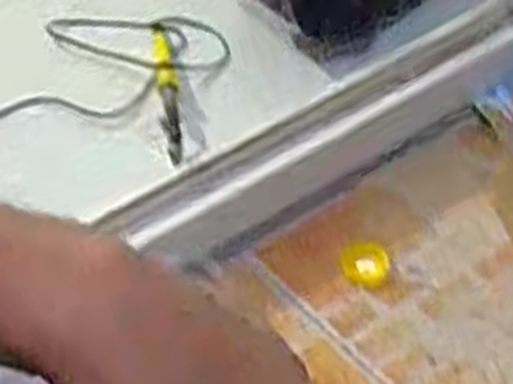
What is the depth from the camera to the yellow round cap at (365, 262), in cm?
95.4
